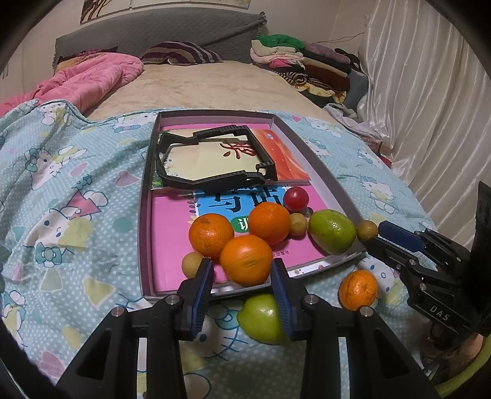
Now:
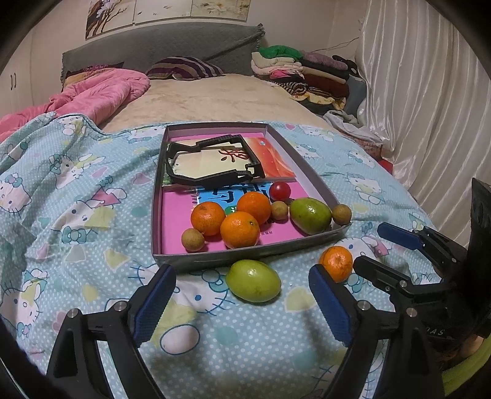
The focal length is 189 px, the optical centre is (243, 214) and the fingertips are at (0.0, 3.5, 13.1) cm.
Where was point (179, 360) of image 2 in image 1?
out of view
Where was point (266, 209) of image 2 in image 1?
[285, 226]
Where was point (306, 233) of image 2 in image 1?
[327, 252]
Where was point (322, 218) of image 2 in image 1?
[349, 239]
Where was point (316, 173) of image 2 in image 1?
[334, 178]
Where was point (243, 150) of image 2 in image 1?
[249, 144]
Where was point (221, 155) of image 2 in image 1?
[223, 150]
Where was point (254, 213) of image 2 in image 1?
[272, 232]
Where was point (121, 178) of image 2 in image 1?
[102, 178]
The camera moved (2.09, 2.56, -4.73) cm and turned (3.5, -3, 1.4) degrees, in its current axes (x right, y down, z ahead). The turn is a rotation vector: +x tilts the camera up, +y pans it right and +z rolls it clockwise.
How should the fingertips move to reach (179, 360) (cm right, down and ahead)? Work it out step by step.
Same point in image 1: out of view, so can't triangulate
Depth: about 11.1 cm
Right of the camera: about -5.1 cm
Down from the camera: about 11.7 cm
Offset = (right, down, depth) - fingertips = (-5.1, 11.7, 11.1) - (0.0, 3.5, 13.1) = (-5.1, 8.2, -2.0) cm
Between the fingers? no
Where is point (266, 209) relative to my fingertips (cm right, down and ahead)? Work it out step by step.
Same point in image 1: (285, 226)
Lens distortion: small
With the camera's turn undone = (285, 226) rotated by (-3.5, 3, -1.4) degrees = (296, 237)
Parallax in x = 296 - 266 = 30 px
Pixels from centre = 296 - 243 = 53 px
Depth = (focal length * move right - pixels from centre * move ahead) / parallax = (189 * 2.09 - 53 * (-4.73)) / 30 = (395.01 - (-250.69)) / 30 = 645.7 / 30 = 21.5 cm
Right of the camera = (x - centre x) * depth / focal length = (266 - 243) * 21.5 / 189 = 2.6 cm
Down from the camera = (y - centre y) * depth / focal length = (209 - 214) * 21.5 / 189 = -0.6 cm
Offset = (right, down, depth) - fingertips = (2.6, -0.6, 21.5) - (0.0, 3.5, 13.1) = (2.6, -4.1, 8.4) cm
Between the fingers? no
